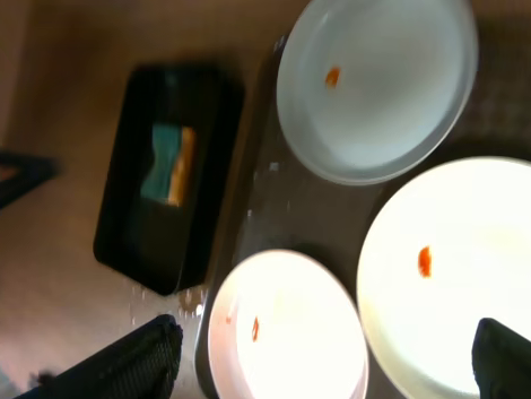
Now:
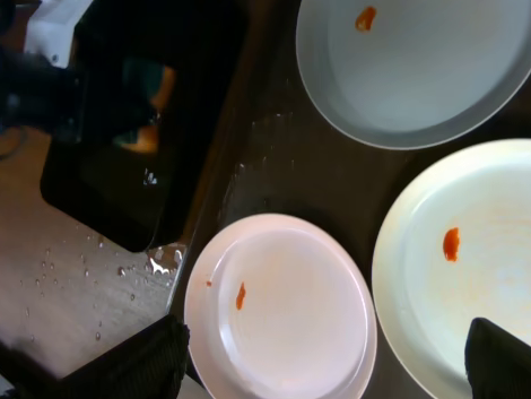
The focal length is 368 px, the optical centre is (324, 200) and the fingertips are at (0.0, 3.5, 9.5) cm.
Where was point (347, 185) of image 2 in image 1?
[334, 219]
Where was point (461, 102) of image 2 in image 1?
[417, 135]
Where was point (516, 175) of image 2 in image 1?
[470, 191]
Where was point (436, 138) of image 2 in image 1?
[400, 167]
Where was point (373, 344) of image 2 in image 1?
[367, 365]
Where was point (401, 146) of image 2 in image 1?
[371, 179]
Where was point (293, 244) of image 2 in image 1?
[296, 278]
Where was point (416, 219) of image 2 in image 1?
[392, 240]
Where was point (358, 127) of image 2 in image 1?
[336, 167]
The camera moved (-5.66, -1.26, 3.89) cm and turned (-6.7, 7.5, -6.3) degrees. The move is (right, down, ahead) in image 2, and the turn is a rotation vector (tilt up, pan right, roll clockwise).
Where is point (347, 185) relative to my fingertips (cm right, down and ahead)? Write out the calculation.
Same point in image 1: (334, 219)
Lens distortion: small
With the camera's turn undone = (334, 219) rotated by (6.7, -7.5, 6.3) degrees = (286, 174)
Shift in x = 286 - 347 = -61 px
Pixels from centre = 286 - 324 = -38 px
Depth = (focal length * move right - pixels from centre * move ahead) / shift = (368 * (-5.66) - (-38) * 3.89) / (-61) = (-2082.88 - (-147.82)) / (-61) = -1935.06 / (-61) = 31.7 cm
Right of the camera = (x - centre x) * depth / focal length = (347 - 324) * 31.7 / 368 = 2.0 cm
Down from the camera = (y - centre y) * depth / focal length = (185 - 200) * 31.7 / 368 = -1.3 cm
From the fingertips = (right, down, depth) - fingertips = (2.0, -1.3, 31.7) - (0.0, 3.5, 9.5) = (2.0, -4.8, 22.2) cm
If I closed now, would that point be between the fingertips? no
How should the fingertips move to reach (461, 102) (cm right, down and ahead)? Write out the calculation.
Same point in image 1: (417, 135)
Lens distortion: small
With the camera's turn undone = (417, 135) rotated by (6.7, -7.5, 6.3) degrees = (378, 100)
Shift in x = 378 - 461 = -83 px
Pixels from centre = 378 - 324 = 54 px
Depth = (focal length * move right - pixels from centre * move ahead) / shift = (368 * (-5.66) - 54 * 3.89) / (-83) = (-2082.88 - 210.06) / (-83) = -2292.94 / (-83) = 27.6 cm
Right of the camera = (x - centre x) * depth / focal length = (461 - 324) * 27.6 / 368 = 10.3 cm
Down from the camera = (y - centre y) * depth / focal length = (102 - 200) * 27.6 / 368 = -7.4 cm
From the fingertips = (right, down, depth) - fingertips = (10.3, -7.4, 27.6) - (0.0, 3.5, 9.5) = (10.3, -10.9, 18.1) cm
If I closed now, would that point be between the fingertips? no
